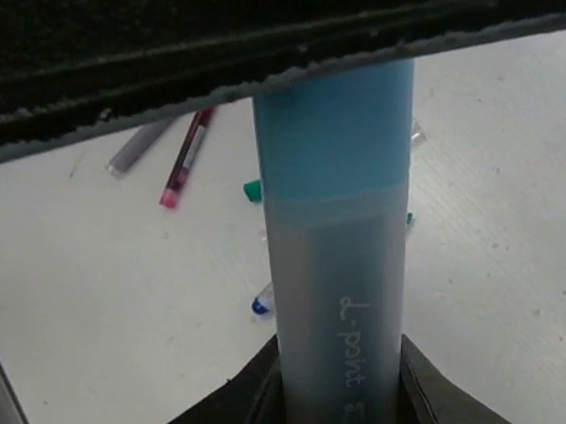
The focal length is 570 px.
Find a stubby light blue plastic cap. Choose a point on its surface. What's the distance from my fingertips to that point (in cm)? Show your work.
Where the fingertips would meet: at (341, 319), depth ≈ 14.9 cm
Stubby light blue plastic cap: at (330, 133), depth ≈ 7.7 cm
Ahead = object depth − fingertip depth = 7.7 − 14.9 = -7.2 cm
Right of the fingertips ≈ -0.1 cm
Down from the fingertips ≈ -3.4 cm
Distance = √(ahead² + right² + down²) = √((-7.2)² + (-0.1)² + (-3.4)²) = 8.0 cm
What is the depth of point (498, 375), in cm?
29.6
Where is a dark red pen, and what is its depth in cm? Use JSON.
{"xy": [193, 143], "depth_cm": 37.4}
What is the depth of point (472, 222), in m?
0.317
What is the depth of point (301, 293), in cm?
9.0
